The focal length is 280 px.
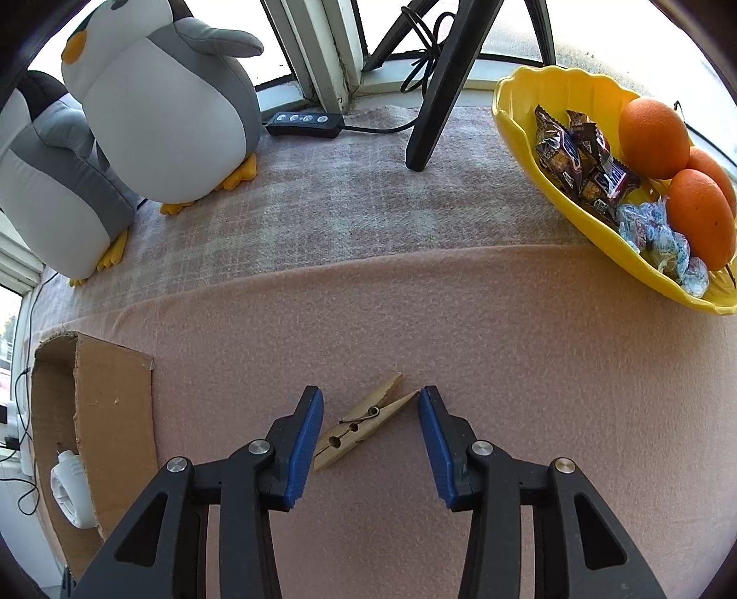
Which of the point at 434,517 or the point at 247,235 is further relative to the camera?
the point at 247,235

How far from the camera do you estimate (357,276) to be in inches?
5.74

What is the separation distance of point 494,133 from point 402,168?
3.35 inches

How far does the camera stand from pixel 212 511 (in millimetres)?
122

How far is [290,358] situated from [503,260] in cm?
12.2

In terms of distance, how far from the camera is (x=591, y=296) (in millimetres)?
123

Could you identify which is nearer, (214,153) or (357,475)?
(357,475)

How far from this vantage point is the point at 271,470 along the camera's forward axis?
0.07 m

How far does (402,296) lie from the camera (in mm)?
140

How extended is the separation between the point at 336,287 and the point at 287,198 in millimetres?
82

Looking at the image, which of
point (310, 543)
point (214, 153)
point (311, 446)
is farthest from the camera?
point (214, 153)

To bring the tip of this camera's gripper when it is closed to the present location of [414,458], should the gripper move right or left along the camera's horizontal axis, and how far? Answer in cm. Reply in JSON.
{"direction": "right", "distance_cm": 1.9}

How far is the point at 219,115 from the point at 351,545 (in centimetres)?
26.2

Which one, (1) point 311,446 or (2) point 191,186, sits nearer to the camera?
(1) point 311,446

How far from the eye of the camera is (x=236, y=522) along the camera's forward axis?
4.7 centimetres

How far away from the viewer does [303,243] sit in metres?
0.16

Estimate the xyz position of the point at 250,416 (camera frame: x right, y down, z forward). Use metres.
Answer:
(-0.063, 0.051, 0.135)

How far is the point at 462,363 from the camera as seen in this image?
12.7 cm

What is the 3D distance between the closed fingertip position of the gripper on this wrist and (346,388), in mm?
13

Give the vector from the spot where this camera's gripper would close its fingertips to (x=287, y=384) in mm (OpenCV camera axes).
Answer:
(-43, -4, 8)

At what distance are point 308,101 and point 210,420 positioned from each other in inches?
10.29

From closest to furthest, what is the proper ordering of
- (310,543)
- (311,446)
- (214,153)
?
1. (311,446)
2. (310,543)
3. (214,153)

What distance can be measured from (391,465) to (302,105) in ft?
0.92

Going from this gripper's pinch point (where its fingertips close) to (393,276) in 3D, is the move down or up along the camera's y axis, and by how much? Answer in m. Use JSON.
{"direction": "up", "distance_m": 0.058}

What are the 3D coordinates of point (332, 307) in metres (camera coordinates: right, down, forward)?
(-0.019, -0.007, 0.144)

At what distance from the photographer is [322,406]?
11.7 cm

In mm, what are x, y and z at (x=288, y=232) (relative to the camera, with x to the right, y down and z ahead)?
(-51, -54, 167)
